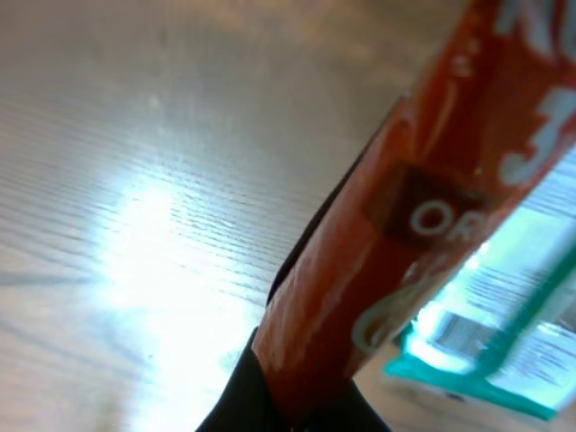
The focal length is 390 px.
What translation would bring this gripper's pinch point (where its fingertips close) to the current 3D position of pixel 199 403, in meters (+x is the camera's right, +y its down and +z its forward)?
(-0.068, 0.114, 0.210)

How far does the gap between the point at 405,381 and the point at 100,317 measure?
0.234 m

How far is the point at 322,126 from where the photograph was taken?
9.14 inches

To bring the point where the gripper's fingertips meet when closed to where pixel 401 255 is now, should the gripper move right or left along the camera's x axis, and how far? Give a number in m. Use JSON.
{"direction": "right", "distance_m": 0.019}

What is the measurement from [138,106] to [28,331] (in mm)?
187

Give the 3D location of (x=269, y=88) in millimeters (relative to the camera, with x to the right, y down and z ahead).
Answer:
(-11, -74, 223)

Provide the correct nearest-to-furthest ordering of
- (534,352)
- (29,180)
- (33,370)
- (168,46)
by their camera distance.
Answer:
(168,46) → (29,180) → (534,352) → (33,370)

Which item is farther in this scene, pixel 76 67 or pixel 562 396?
pixel 562 396

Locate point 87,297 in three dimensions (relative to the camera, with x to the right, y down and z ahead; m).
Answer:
(-0.140, 0.056, 0.267)

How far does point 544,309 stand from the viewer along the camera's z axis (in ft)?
0.803

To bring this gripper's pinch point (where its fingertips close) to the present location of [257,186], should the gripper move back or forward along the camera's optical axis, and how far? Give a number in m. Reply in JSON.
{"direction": "forward", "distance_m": 0.149}

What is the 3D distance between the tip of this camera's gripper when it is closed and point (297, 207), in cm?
16.0

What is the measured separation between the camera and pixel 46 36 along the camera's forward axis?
208 mm

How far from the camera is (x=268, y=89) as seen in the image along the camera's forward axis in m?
0.224

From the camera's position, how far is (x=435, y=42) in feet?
0.717

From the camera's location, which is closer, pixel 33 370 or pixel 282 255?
pixel 282 255

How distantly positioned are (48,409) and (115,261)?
6.00 inches

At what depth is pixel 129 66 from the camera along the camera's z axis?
0.708 feet

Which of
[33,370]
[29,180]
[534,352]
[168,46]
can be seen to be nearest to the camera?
[168,46]

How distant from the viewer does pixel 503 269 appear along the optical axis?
23.3 centimetres

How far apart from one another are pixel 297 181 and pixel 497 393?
0.672 feet

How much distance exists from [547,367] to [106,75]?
0.335 metres

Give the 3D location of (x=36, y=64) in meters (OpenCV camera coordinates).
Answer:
(-0.141, -0.085, 0.213)

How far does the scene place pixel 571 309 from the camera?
244 mm

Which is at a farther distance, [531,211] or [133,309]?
[133,309]

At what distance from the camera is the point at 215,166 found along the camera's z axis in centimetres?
23.8

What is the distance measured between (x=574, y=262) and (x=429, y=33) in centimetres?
15.7
